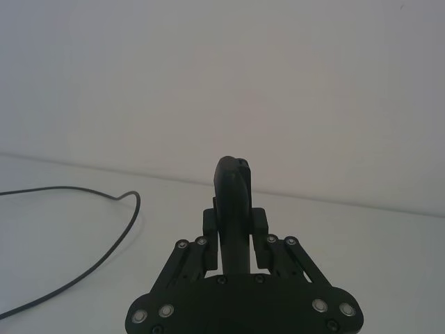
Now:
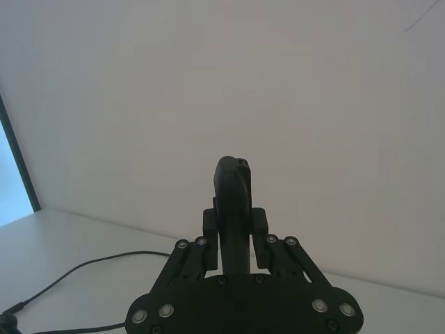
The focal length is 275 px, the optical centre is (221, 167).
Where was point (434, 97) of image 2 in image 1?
[371, 22]
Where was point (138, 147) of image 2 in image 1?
[67, 61]
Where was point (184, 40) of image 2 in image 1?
out of view
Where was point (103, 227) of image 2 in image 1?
[19, 157]
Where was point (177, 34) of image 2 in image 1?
out of view
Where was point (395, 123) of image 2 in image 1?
[337, 46]
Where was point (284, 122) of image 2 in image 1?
[236, 39]
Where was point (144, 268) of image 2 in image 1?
[74, 193]
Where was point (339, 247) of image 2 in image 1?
[275, 169]
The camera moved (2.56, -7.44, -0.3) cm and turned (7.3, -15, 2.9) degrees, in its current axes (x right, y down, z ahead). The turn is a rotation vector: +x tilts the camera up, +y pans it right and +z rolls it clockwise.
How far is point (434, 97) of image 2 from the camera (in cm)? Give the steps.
Match in image 1: (371, 22)
Lens distortion: small
Corrected for the turn = (371, 22) rotated by (-7.3, 15, -2.9) degrees = (459, 31)
Disparity in y = 31 − 97 = -66 px
Pixels from centre = 31 − 167 = -136 px
Depth = (focal length × move down − pixels from centre × move ahead) / disparity = (275 × (-7.44) − (-136) × (-0.3)) / (-66) = (-2046 − 40.8) / (-66) = -2086.8 / (-66) = 31.6 cm
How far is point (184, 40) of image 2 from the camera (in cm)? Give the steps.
Match in image 1: out of view, so can't triangulate
Depth ≈ 44.2 cm
